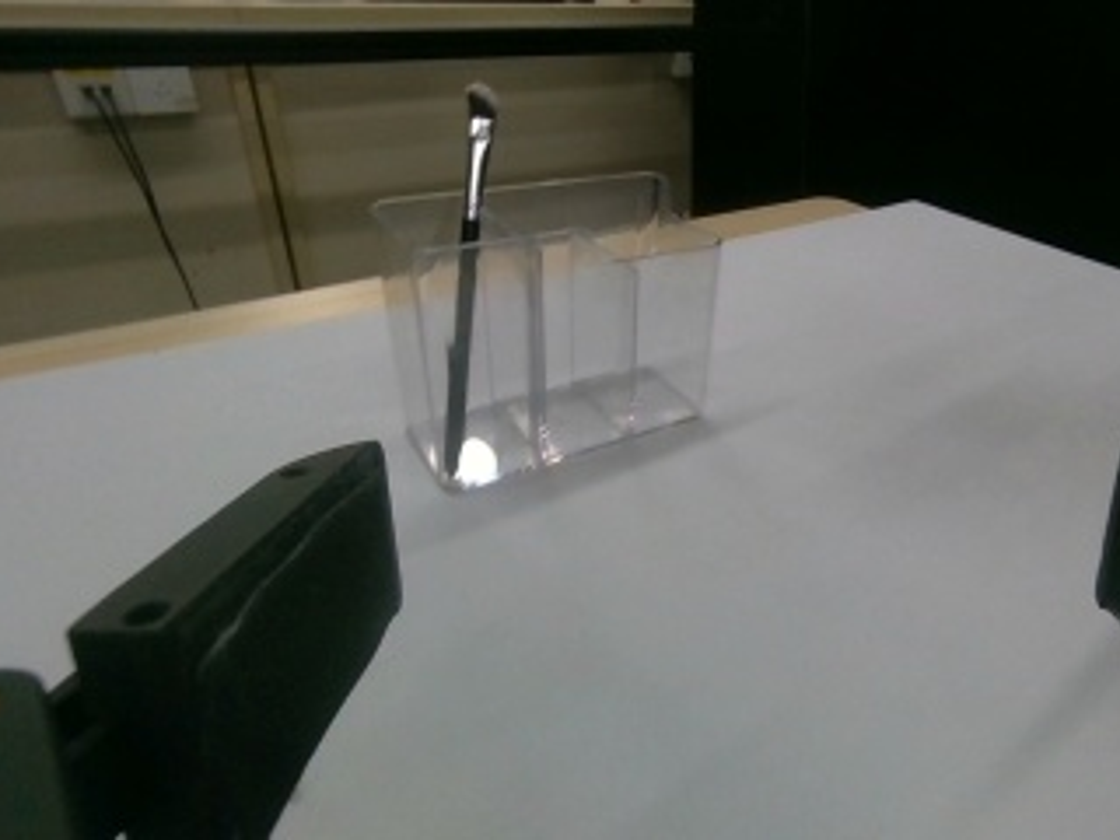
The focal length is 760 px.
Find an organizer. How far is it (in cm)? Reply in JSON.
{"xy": [593, 267], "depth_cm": 28.3}
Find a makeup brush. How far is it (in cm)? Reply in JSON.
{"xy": [477, 96], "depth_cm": 29.7}
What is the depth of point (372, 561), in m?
0.082
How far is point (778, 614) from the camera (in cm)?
25.7
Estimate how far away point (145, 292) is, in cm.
128.1
